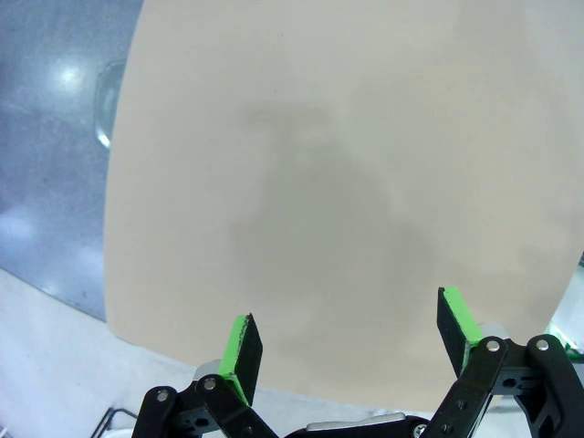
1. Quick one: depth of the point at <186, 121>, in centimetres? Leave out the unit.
31.3
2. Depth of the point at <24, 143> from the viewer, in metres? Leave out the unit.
1.268
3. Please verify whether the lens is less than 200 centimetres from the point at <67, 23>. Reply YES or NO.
YES
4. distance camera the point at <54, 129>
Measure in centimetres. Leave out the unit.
123.4
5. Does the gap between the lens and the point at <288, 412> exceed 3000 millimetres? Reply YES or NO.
NO
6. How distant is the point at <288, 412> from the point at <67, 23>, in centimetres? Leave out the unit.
228.6
